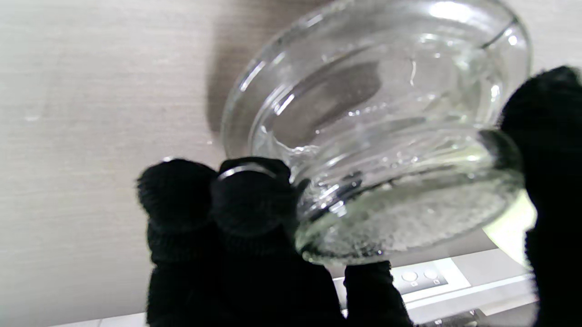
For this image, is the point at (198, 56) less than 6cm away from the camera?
no
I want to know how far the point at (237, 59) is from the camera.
around 9.7cm
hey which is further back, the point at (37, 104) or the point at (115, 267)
the point at (115, 267)
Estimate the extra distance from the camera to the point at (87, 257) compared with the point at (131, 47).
around 11.8cm
